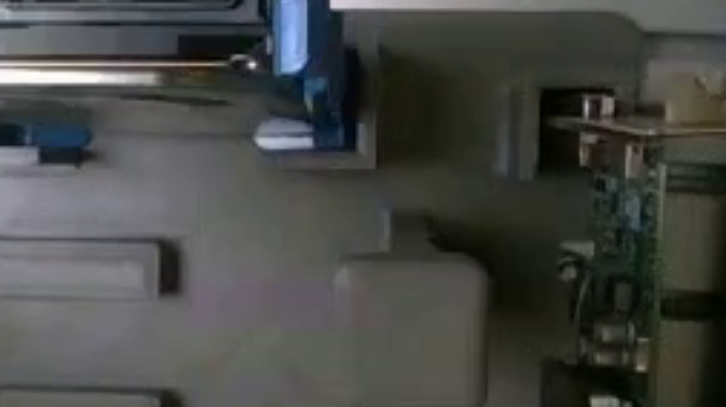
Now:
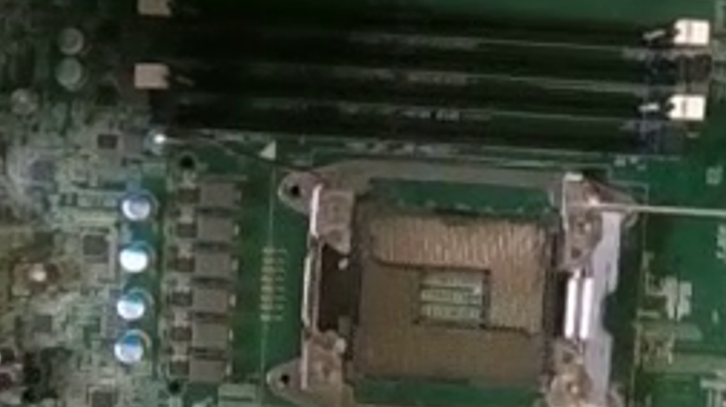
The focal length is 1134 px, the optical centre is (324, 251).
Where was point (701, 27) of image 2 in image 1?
out of view
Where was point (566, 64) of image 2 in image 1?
out of view
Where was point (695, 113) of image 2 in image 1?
out of view
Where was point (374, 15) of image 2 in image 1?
out of view
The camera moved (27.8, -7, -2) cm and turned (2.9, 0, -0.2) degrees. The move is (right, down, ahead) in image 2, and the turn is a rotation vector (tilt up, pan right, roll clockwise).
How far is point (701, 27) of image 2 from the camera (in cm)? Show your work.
In image 1: out of view, so can't triangulate
Depth ≈ 30.5 cm
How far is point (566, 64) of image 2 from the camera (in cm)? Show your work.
In image 1: out of view, so can't triangulate
Depth ≈ 32.2 cm
